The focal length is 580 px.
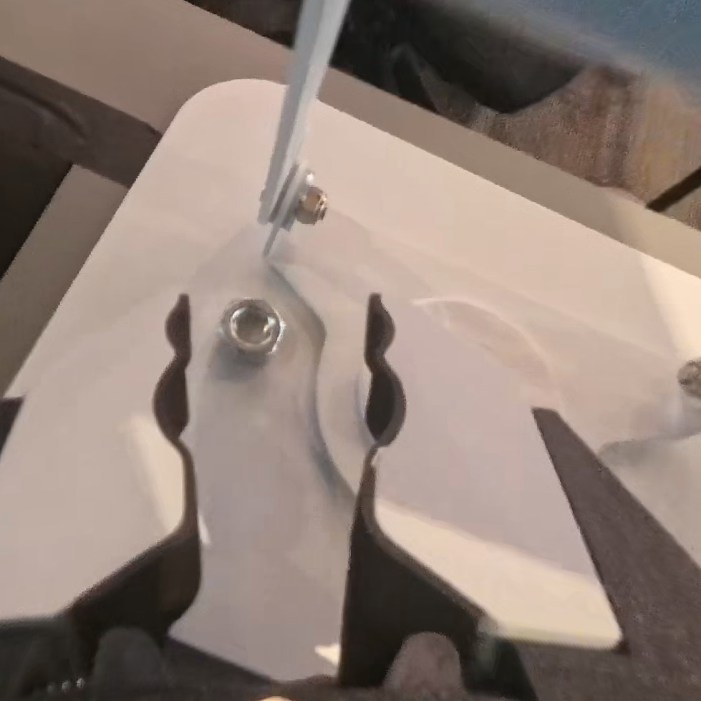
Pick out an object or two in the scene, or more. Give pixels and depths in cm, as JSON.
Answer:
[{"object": "white plate", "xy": [523, 321], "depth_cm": 19.0}, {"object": "steel nut", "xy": [253, 330], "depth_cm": 16.2}]

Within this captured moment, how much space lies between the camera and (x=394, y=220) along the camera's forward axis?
19.0 centimetres

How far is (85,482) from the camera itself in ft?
0.243

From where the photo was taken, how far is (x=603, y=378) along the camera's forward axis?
0.627ft

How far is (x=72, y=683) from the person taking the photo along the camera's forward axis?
63 millimetres

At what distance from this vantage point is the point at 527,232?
0.206m

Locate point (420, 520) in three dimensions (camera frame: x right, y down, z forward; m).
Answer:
(0.009, 0.022, 0.076)

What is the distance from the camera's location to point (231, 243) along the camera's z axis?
171 mm

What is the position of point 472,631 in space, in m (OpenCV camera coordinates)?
(0.013, 0.031, 0.066)

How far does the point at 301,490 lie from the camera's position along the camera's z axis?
0.154 meters

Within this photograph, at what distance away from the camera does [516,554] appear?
0.073m
